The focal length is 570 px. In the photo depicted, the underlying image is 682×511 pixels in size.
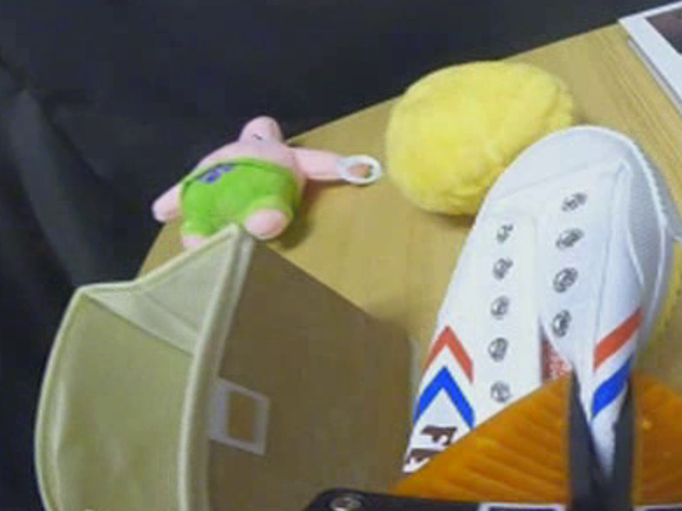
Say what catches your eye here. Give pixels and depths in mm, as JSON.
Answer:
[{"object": "beige storage box", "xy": [204, 414], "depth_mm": 217}]

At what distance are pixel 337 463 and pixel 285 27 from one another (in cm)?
70.3

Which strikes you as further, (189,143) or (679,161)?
(189,143)

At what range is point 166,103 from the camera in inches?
36.46

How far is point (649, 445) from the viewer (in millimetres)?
92

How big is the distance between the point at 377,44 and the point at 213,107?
0.310 metres

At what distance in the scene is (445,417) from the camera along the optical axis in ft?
0.515

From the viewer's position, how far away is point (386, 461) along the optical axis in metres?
0.301

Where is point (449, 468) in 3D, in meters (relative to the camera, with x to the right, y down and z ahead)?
(0.016, 0.046, 0.101)

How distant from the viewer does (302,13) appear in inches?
29.68

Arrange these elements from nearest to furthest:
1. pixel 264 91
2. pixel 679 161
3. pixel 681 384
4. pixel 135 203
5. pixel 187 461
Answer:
pixel 187 461 → pixel 681 384 → pixel 679 161 → pixel 264 91 → pixel 135 203

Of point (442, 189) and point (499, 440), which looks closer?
point (499, 440)

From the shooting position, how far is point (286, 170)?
0.576m

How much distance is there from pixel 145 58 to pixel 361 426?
802 millimetres

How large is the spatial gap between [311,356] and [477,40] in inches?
24.28

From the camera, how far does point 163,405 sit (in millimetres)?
366

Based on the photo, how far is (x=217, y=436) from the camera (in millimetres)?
216

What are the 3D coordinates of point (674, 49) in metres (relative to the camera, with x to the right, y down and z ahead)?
(0.284, -0.212, 0.410)
